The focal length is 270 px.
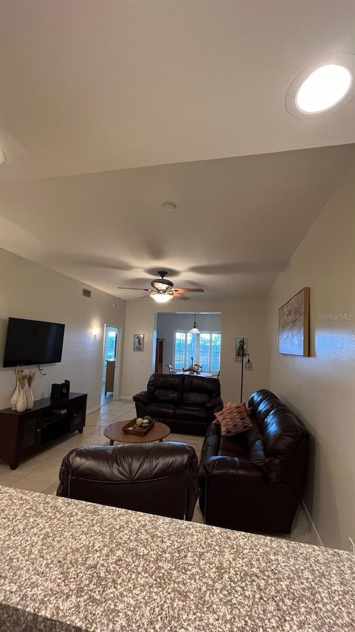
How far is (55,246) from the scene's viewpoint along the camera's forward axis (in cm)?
350

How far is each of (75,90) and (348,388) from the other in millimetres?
2089

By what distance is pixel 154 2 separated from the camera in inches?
31.2

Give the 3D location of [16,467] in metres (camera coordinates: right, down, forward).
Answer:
(-1.96, 1.85, 3.33)

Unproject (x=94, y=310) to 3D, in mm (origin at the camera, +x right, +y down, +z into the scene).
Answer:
(-1856, -129, 6051)

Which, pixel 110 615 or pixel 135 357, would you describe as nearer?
pixel 110 615

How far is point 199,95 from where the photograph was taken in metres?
1.05

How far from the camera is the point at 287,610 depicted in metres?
0.53

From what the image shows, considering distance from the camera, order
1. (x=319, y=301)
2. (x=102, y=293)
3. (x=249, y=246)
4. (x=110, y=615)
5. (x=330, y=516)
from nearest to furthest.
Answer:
(x=110, y=615)
(x=330, y=516)
(x=319, y=301)
(x=249, y=246)
(x=102, y=293)

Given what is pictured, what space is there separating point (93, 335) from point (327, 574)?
5855 mm

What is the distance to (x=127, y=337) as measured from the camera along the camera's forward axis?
25.0 feet

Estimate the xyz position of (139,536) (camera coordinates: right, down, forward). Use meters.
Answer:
(-0.10, 0.59, 0.73)

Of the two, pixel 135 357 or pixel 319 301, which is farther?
pixel 135 357

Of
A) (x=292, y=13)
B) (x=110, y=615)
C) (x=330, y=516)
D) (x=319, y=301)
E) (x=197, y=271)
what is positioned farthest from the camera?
(x=197, y=271)

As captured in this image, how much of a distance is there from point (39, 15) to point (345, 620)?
1.71 metres

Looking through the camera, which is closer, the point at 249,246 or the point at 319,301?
the point at 319,301

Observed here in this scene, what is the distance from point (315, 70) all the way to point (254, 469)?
8.03 ft

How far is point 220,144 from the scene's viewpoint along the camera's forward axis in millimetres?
1285

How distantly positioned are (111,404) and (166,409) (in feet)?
8.19

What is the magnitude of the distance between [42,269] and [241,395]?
203 inches

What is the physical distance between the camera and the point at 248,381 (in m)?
6.68

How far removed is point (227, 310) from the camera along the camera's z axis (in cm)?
698

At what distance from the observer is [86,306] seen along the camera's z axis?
579cm
